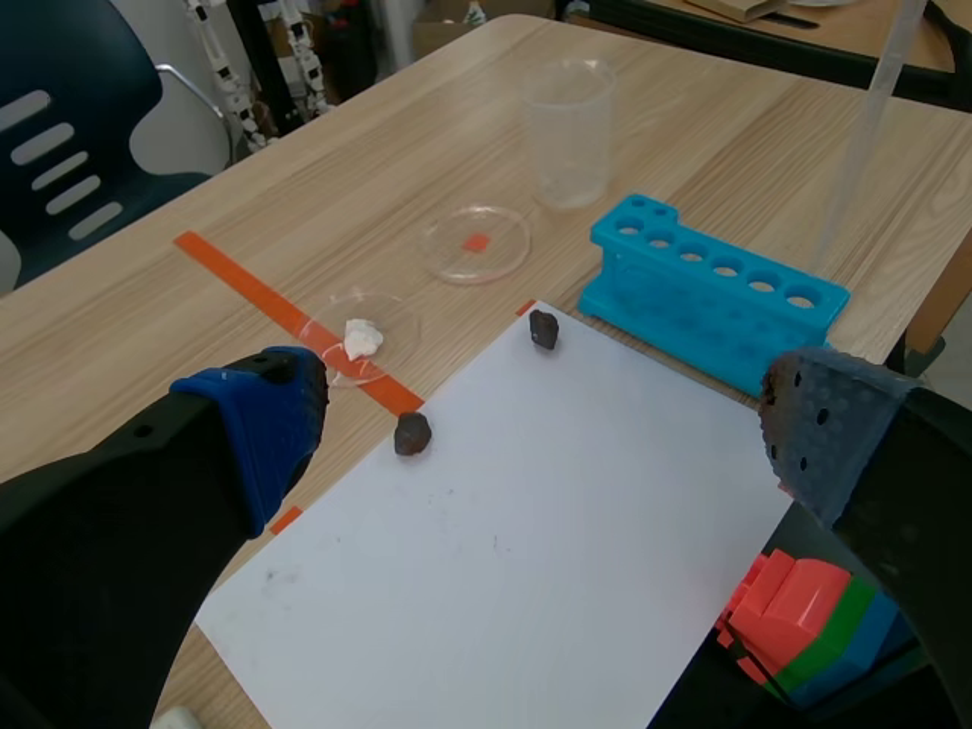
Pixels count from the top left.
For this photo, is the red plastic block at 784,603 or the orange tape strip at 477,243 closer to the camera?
The red plastic block.
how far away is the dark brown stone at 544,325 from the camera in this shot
40.0 centimeters.
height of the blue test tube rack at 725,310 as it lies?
7.4 centimeters.
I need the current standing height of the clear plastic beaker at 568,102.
9.6 centimeters.
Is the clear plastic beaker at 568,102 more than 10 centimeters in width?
No.
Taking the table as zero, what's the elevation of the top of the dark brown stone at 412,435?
2.1 centimeters.
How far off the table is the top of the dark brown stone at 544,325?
2.1 centimeters.
